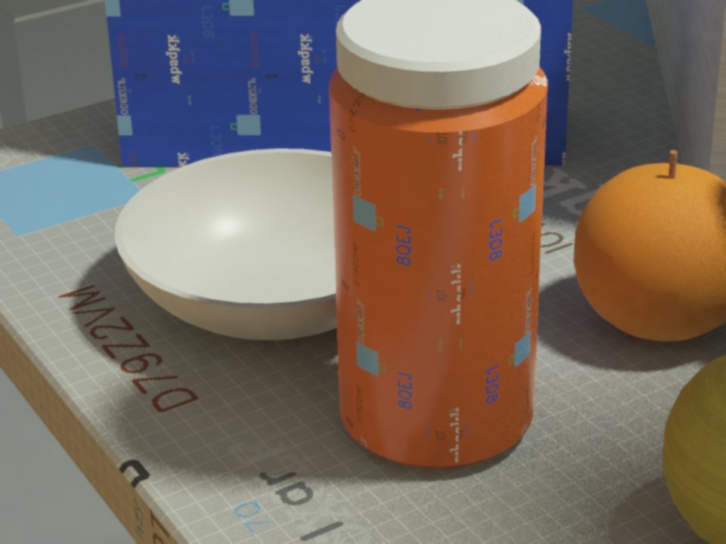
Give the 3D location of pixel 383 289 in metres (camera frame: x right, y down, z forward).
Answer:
(0.006, 0.005, 0.533)

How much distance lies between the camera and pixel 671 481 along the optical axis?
0.519 metres

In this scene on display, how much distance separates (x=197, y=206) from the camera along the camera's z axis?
0.685 meters

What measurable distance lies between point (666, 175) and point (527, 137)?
11.5cm

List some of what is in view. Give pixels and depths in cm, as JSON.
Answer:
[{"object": "jar", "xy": [437, 225], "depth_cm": 51.5}]

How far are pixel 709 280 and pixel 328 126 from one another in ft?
0.678

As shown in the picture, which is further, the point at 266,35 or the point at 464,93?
the point at 266,35

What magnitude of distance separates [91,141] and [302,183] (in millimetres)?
129

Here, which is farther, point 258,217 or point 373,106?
point 258,217

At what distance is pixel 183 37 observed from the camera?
72.0 centimetres

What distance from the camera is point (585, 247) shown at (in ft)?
2.017

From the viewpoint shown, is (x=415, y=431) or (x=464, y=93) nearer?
(x=464, y=93)

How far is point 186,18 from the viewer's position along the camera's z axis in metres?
0.716

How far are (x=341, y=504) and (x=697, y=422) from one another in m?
0.120

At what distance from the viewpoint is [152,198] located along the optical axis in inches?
26.38

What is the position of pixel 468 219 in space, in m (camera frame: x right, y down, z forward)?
(0.031, -0.016, 0.515)

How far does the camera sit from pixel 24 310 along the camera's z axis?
65.9 cm

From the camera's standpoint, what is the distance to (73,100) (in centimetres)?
230.7
